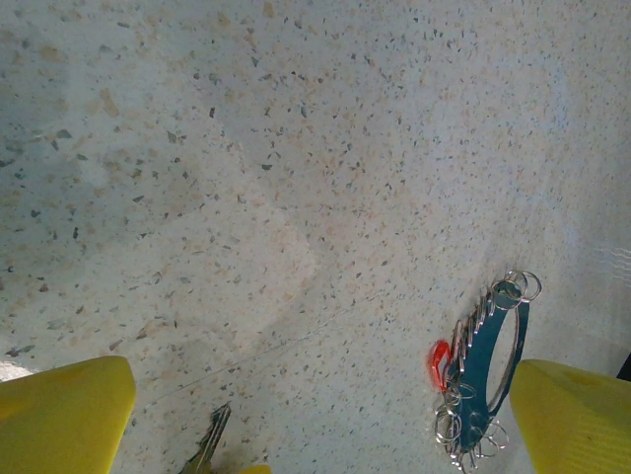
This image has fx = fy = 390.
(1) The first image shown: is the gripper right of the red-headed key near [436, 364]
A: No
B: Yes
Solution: A
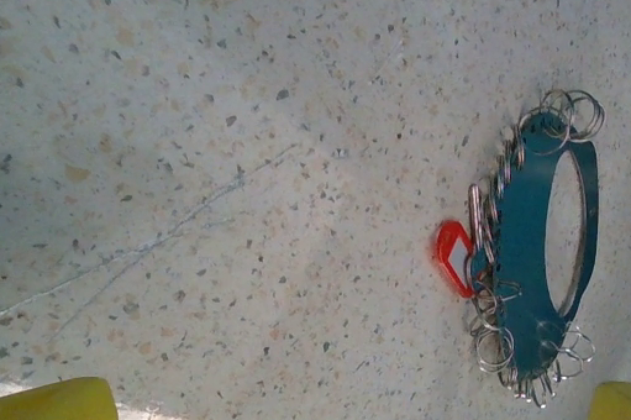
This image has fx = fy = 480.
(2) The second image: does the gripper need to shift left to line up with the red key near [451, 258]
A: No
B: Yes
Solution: A
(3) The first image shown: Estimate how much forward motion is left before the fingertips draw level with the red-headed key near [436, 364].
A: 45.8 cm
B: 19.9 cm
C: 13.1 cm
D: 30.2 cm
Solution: C
